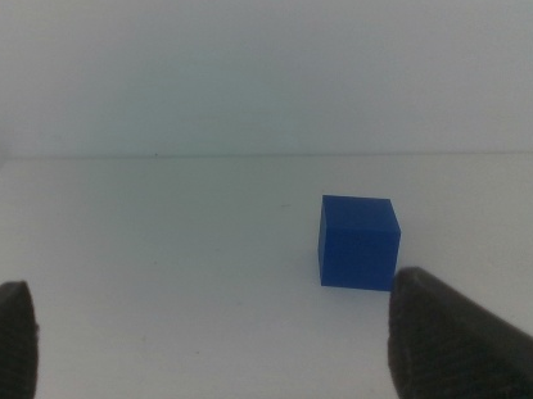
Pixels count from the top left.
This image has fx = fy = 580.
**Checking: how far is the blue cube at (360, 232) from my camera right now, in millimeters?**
406

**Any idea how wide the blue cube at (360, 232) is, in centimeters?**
5.2

